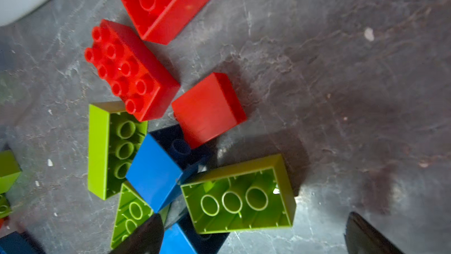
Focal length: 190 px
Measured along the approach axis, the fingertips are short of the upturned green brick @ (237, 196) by 0.021 m.
